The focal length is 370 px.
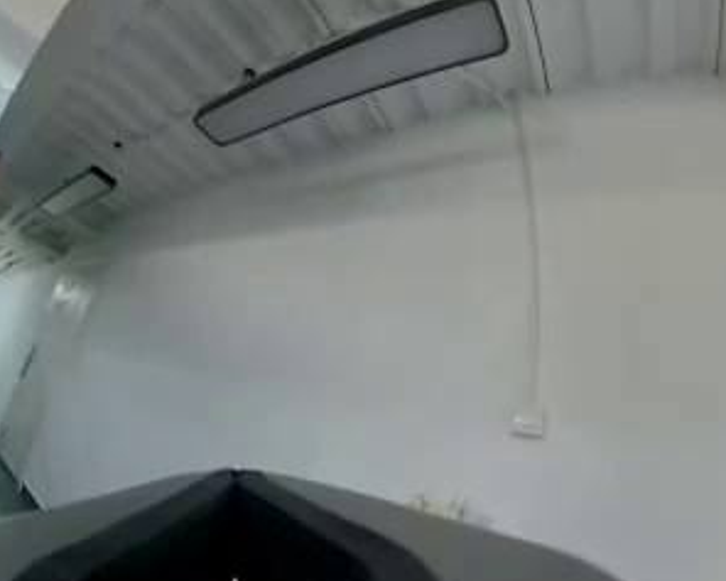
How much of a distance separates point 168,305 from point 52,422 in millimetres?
1501

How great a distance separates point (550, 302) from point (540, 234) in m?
0.258

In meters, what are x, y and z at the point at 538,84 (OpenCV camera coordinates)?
(0.811, -0.880, 1.541)

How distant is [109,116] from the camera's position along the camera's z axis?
1860 mm

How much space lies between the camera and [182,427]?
61.67 inches

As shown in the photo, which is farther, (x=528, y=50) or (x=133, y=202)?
(x=133, y=202)

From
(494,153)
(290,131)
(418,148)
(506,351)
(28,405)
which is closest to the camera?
(506,351)

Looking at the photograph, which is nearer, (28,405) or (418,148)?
(418,148)

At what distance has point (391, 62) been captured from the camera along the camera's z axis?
1.143m

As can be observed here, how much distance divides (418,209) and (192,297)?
1.349 meters

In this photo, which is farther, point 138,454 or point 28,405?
point 28,405

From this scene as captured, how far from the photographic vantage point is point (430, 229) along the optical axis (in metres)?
1.513

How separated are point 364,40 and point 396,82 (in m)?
0.190

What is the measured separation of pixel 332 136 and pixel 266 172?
1.769 ft

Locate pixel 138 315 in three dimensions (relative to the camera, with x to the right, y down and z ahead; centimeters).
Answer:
(-151.2, 17.2, 219.8)

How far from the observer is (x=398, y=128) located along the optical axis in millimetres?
1879

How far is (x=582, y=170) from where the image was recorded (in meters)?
1.339

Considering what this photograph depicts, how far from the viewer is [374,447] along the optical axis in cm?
119.4

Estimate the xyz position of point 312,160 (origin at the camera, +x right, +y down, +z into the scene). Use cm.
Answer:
(-26.6, -75.4, 207.9)

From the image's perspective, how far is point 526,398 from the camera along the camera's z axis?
3.572 ft

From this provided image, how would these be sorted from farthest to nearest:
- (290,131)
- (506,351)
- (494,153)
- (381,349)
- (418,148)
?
(290,131) > (418,148) > (494,153) > (381,349) > (506,351)

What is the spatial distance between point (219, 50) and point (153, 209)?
73.06 inches

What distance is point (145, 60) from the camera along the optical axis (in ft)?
4.911
